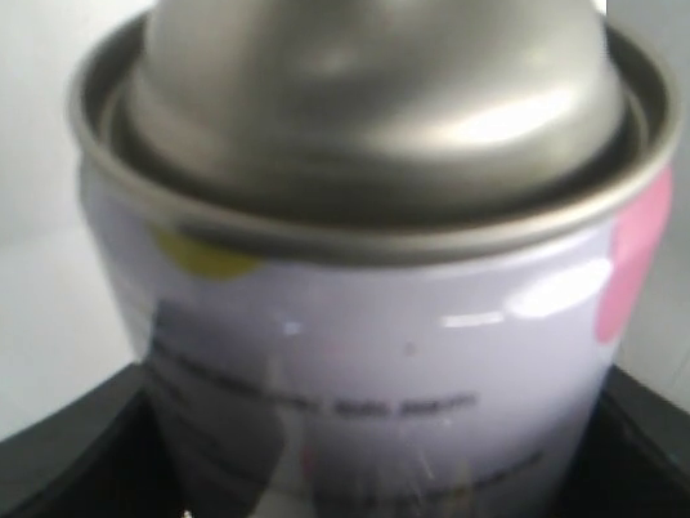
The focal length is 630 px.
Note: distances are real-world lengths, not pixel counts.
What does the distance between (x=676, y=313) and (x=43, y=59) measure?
77.6cm

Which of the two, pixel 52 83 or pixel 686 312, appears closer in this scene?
pixel 52 83

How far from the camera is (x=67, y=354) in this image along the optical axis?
0.587 ft

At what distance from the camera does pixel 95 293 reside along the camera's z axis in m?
0.182

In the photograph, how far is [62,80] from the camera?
165 mm

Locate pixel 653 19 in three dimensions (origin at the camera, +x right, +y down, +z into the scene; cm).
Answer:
(32.2, -25.0, 64.8)

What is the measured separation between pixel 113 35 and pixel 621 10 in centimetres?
64.6

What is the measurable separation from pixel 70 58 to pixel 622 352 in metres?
0.814

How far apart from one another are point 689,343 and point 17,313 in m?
0.785

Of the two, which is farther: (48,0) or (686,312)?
(686,312)

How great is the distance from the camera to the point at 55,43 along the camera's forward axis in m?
0.162

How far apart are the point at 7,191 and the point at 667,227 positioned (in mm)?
729

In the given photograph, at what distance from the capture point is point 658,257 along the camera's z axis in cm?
75.1

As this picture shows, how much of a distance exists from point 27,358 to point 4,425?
0.017m

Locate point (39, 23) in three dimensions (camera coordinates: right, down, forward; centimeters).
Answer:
(-7.6, -5.8, 15.8)

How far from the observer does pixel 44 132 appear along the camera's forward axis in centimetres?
16.4

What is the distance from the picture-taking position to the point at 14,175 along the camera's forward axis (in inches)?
6.32

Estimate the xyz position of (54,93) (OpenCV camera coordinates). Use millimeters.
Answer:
(-74, -43, 164)

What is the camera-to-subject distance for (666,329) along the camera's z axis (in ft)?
2.558

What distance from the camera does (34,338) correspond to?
0.171 m
